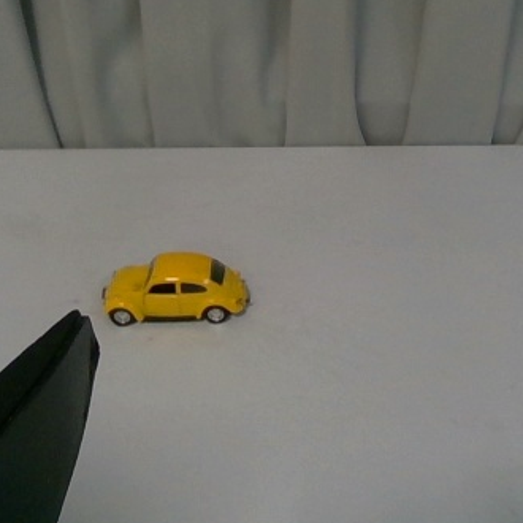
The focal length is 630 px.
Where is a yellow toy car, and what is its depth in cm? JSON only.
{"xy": [183, 286], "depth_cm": 44.0}
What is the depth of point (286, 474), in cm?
36.3
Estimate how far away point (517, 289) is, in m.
0.50
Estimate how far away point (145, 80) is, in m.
0.64
